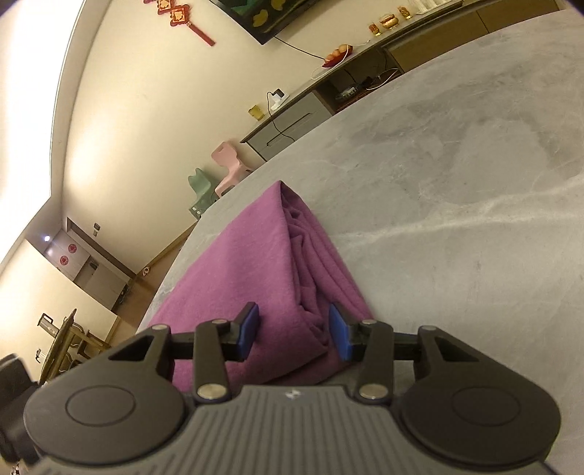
Question: Is it the low sideboard at <292, 121> or the green chair at <201, 194> that's farther from the camera?
A. the low sideboard
B. the green chair
Answer: B

Question: Is it the pink chair at <230, 164> or the grey table at <456, 219> that's farther from the camera?
A. the pink chair
B. the grey table
Answer: A

Question: Is it the spot at pixel <302, 98> or the spot at pixel <421, 48> that's farther from the camera?
A. the spot at pixel <421, 48>
B. the spot at pixel <302, 98>
Answer: B

Question: Is it the spot at pixel <410, 243> or the spot at pixel <221, 20> that's farther from the camera?
A. the spot at pixel <410, 243>
B. the spot at pixel <221, 20>
Answer: B

Question: Is it the spot at pixel <66, 335> or the spot at pixel <297, 106> that's farther from the camera?
A. the spot at pixel <66, 335>
B. the spot at pixel <297, 106>
Answer: A

Question: For this image, determine the depth of the spot at pixel <124, 177>.
A. 2.9 meters
B. 4.2 meters
Answer: A

